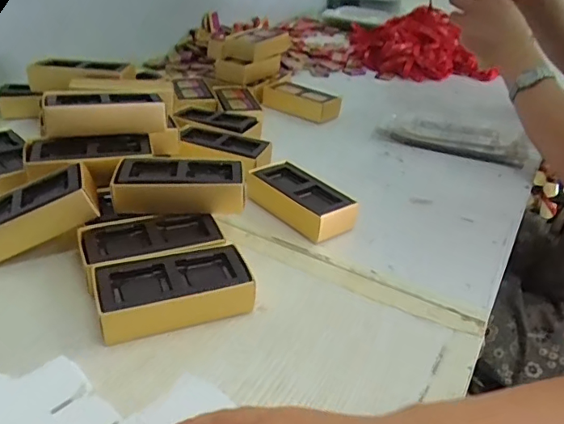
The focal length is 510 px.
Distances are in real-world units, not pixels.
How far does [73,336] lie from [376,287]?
0.248 metres

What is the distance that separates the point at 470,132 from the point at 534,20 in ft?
0.976

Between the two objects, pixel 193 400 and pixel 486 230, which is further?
pixel 486 230

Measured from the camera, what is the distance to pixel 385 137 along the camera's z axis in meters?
0.730

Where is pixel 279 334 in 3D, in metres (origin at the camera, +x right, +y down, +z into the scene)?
(-0.002, 0.094, 0.394)

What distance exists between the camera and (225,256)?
421 mm

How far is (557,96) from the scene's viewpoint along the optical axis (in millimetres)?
645

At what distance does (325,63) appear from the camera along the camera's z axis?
3.554ft

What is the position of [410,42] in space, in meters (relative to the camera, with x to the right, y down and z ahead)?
(0.274, -0.362, 1.093)

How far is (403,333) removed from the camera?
0.401 metres

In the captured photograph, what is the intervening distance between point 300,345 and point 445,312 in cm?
13.0

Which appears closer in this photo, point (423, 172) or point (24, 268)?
point (24, 268)

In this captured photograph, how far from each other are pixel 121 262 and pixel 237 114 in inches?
13.78

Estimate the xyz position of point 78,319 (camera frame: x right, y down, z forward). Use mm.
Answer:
(-155, 81, 389)

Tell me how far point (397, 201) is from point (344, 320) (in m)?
0.224

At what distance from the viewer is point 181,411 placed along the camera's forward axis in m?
0.277

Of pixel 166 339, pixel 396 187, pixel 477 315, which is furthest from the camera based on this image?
pixel 396 187

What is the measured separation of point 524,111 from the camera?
0.656 m

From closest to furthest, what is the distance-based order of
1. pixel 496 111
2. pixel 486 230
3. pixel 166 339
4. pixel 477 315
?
1. pixel 166 339
2. pixel 477 315
3. pixel 486 230
4. pixel 496 111

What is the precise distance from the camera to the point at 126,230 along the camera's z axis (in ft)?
1.451

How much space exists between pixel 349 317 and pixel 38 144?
33.8 cm

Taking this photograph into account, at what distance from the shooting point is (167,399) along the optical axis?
0.282 meters
